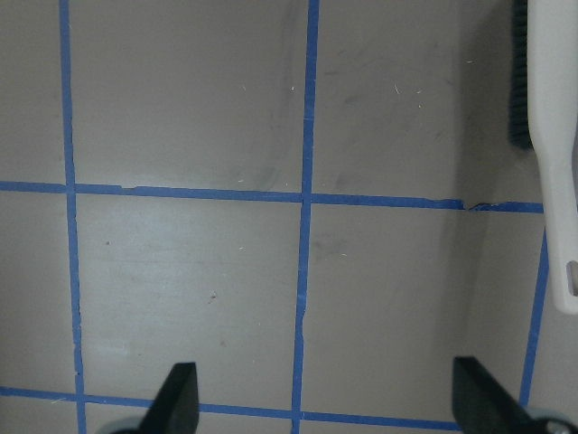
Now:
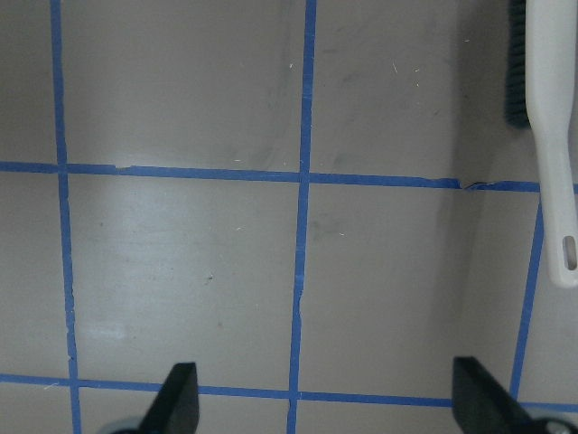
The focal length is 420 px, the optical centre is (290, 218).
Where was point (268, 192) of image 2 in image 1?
[271, 212]
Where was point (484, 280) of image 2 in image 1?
[489, 302]
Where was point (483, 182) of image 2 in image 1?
[487, 203]
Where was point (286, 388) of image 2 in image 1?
[289, 408]
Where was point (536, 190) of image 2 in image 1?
[541, 212]
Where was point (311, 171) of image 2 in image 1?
[313, 192]
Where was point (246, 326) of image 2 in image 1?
[248, 345]
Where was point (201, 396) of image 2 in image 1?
[203, 414]
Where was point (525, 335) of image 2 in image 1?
[532, 359]
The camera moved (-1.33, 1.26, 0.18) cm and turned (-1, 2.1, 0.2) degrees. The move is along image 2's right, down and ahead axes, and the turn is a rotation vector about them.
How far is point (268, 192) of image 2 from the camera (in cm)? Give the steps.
Same point in image 1: (271, 212)
Lens distortion: small
Corrected for the turn = (271, 212) rotated by (1, -2.1, -0.2) degrees = (255, 205)
Disparity in x = 255 - 268 = -13 px
Pixels from centre = 255 - 290 = -35 px
Depth = (focal length · move right - pixels from centre · move ahead) / disparity = (420 · (-1.33) - (-35) · 0.18) / (-13) = (-558.6 - (-6.3)) / (-13) = -552.3 / (-13) = 42.5 cm
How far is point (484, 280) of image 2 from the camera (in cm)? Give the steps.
Same point in image 1: (489, 302)
Lens distortion: small
Corrected for the turn = (489, 302) rotated by (1, -2.1, -0.2) degrees = (470, 292)
Disparity in x = 470 - 484 = -14 px
Pixels from centre = 470 - 290 = 180 px
Depth = (focal length · move right - pixels from centre · move ahead) / disparity = (420 · (-1.33) - 180 · 0.18) / (-14) = (-558.6 - 32.4) / (-14) = -591 / (-14) = 42.2 cm
